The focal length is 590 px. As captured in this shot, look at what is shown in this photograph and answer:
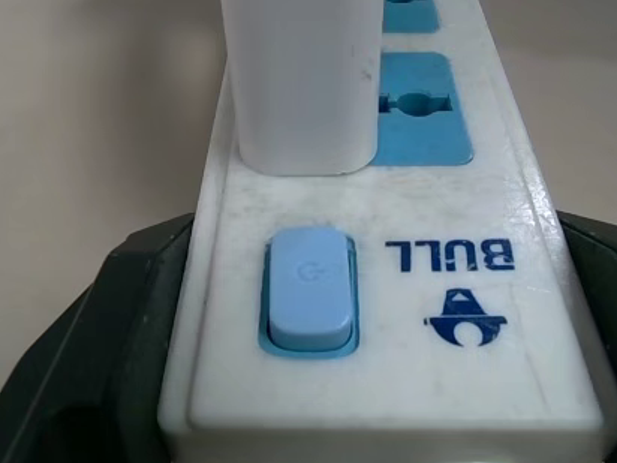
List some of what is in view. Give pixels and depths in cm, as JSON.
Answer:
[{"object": "white charger", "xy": [295, 9], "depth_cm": 7.3}]

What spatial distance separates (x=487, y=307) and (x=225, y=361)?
0.035m

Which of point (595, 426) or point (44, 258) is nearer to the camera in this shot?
point (595, 426)

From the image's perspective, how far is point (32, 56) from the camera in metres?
0.169

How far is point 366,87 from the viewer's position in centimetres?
8.6

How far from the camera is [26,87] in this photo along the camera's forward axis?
0.160 metres

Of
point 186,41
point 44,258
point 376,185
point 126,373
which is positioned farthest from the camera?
point 186,41

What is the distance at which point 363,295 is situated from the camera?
0.082 metres

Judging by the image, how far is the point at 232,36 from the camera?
0.080 metres

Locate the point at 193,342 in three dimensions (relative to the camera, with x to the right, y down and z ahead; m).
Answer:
(-0.015, 0.014, 0.078)

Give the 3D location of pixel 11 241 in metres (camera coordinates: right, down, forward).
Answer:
(-0.064, 0.002, 0.128)

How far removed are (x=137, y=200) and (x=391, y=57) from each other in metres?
0.066

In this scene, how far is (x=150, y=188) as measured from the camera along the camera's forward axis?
0.459ft

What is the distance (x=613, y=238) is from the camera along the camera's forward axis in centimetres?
8.1

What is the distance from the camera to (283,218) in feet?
0.296

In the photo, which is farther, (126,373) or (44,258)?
(44,258)

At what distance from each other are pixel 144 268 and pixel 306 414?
0.028 meters

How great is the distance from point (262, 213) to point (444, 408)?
0.126ft
